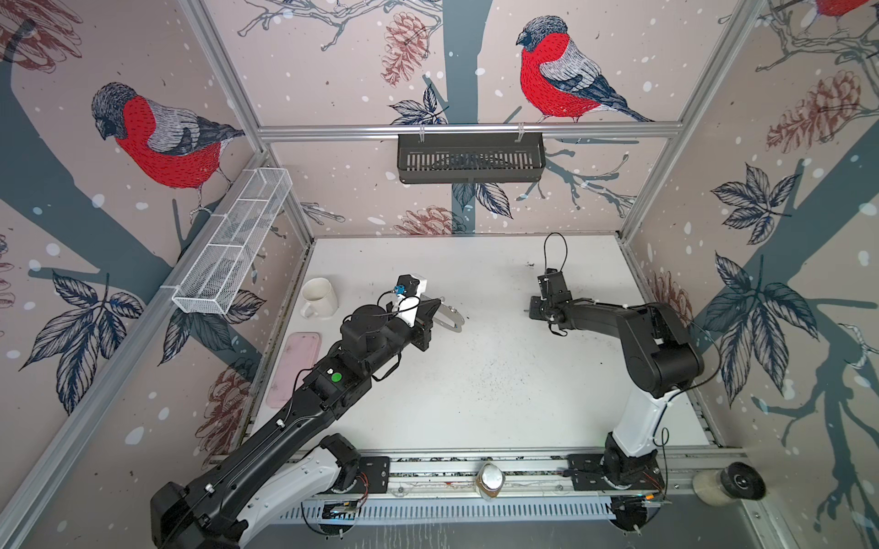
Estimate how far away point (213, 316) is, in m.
0.81
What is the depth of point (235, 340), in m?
0.89
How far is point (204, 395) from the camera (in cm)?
78.4
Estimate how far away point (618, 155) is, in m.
1.04
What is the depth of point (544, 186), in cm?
114.1
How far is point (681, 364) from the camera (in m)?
0.51
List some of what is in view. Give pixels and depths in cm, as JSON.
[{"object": "white wire mesh basket", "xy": [237, 233], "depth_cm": 82.9}, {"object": "aluminium base rail", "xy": [412, 475], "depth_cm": 75.9}, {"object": "white ceramic mug", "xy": [319, 297], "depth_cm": 95.8}]
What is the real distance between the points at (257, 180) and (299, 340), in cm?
46.8
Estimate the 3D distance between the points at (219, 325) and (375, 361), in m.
0.52
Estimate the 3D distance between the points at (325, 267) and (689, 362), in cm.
105.6
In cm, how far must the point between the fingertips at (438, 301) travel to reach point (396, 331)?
13.1
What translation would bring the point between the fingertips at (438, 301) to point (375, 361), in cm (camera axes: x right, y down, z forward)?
-10.3, 8.6, -14.0
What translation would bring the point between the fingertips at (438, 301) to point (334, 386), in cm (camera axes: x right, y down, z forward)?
-15.3, 11.0, -19.3
